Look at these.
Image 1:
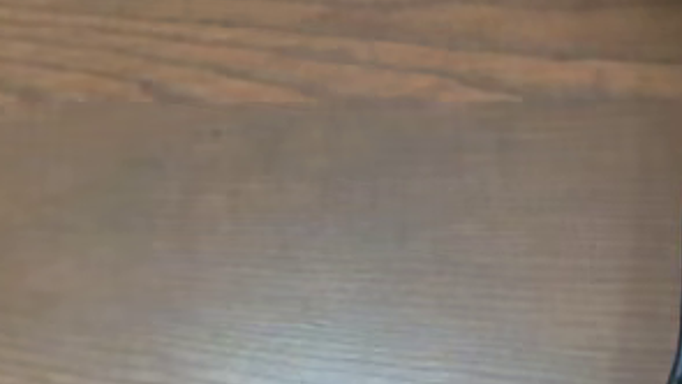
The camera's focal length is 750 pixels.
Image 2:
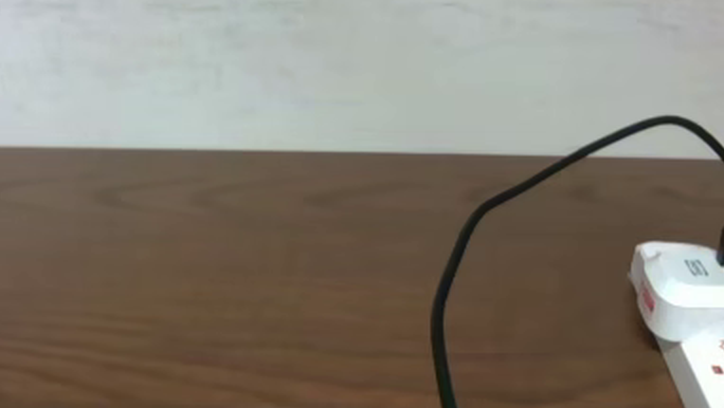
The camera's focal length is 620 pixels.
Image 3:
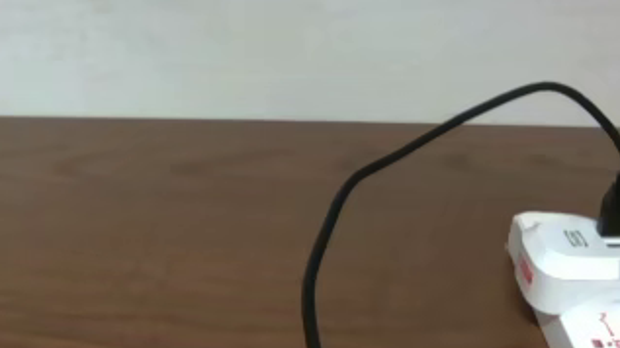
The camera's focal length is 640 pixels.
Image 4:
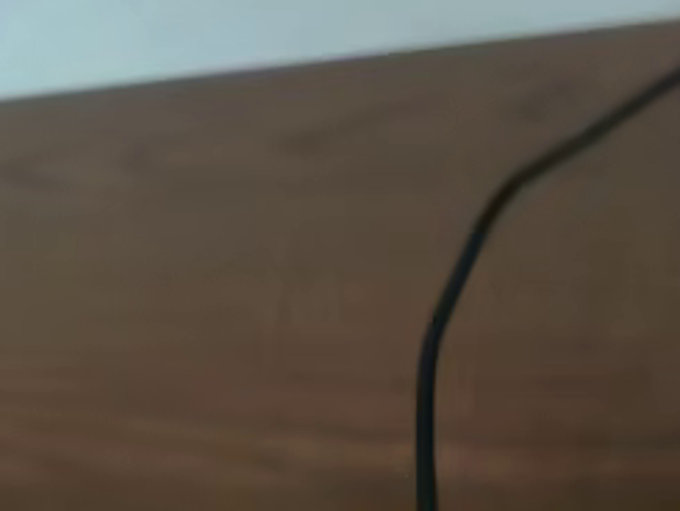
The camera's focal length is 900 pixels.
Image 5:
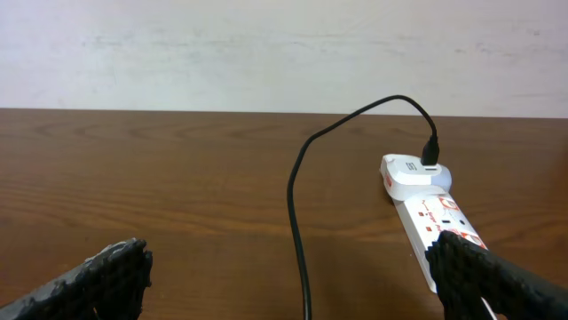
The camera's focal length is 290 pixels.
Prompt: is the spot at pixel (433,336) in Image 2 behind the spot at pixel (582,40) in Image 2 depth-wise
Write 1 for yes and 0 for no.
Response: 0

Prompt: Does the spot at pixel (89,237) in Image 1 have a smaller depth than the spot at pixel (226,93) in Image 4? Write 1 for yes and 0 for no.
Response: 1

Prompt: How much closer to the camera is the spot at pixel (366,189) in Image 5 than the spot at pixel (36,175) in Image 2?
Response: 23.7cm

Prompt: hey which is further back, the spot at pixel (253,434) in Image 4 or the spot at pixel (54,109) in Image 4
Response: The spot at pixel (54,109) in Image 4

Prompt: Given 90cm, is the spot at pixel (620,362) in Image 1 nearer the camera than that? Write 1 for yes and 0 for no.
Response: 1

